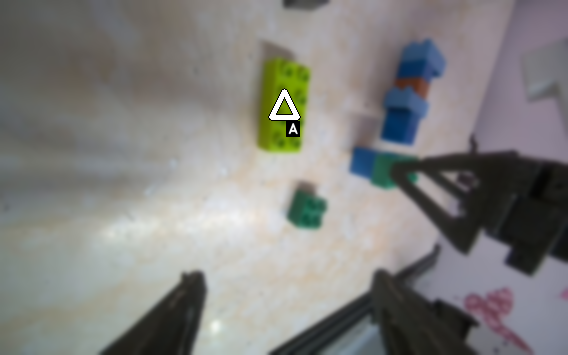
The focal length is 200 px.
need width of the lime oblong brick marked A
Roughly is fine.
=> 4 cm.
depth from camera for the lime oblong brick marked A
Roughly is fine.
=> 15 cm.
